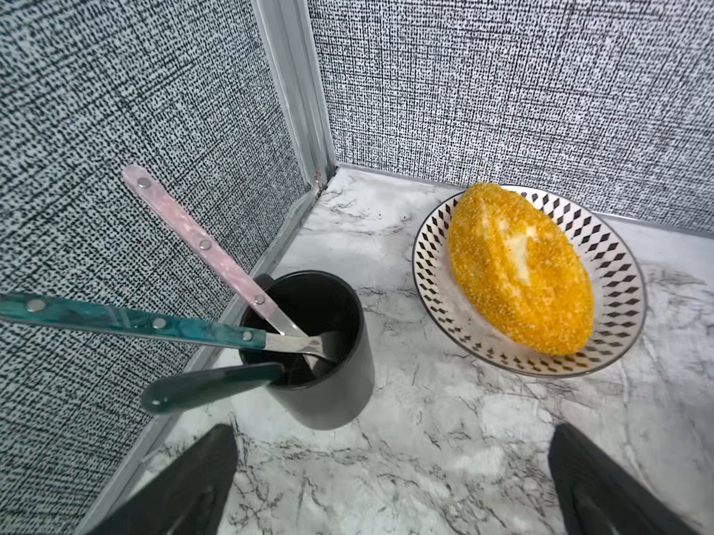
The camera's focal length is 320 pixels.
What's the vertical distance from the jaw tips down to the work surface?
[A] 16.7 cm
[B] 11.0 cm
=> [A] 16.7 cm
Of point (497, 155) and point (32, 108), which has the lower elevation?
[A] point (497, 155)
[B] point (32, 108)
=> [A] point (497, 155)
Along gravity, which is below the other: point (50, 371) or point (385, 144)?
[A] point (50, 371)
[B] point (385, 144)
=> [B] point (385, 144)
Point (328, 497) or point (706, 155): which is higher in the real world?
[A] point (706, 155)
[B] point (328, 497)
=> [A] point (706, 155)
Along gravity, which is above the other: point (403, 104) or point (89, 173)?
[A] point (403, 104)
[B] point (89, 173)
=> [B] point (89, 173)
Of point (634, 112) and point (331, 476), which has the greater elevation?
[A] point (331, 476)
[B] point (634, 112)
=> [B] point (634, 112)
